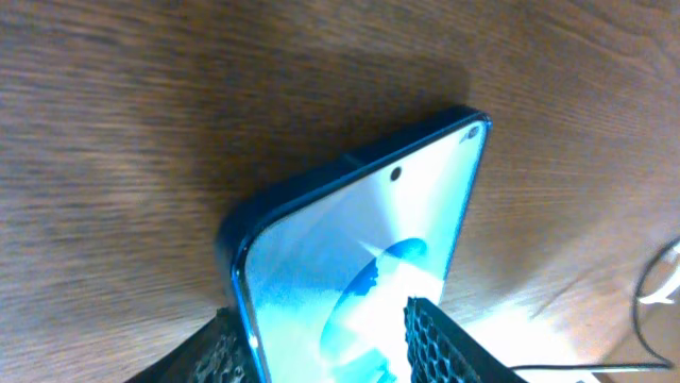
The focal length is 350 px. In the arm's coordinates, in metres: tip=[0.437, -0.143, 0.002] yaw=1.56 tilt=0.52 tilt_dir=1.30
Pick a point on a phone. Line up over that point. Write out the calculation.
Phone: pixel (336, 244)
Going straight down, the gripper lands at: (337, 314)
Error right in the picture ≈ -0.001 m
Error up in the picture ≈ 0.028 m
Picture right, in the arm's axes = (cos(yaw), sin(yaw)) = (cos(1.56), sin(1.56)) = (0.011, 1.000)
Picture up, in the arm's axes = (-sin(yaw), cos(yaw)) = (-1.000, 0.011)
Move = error right · picture right + error up · picture up = -0.001 · (0.011, 1.000) + 0.028 · (-1.000, 0.011) = (-0.028, -0.001) m
New position = tip + move = (0.437, -0.143) + (-0.028, -0.001) = (0.409, -0.144) m
Distance to move = √((-0.028)² + (-0.001)²) = 0.028 m
Lined up already (within 0.02 m)? 0.028 ≥ 0.02, so no
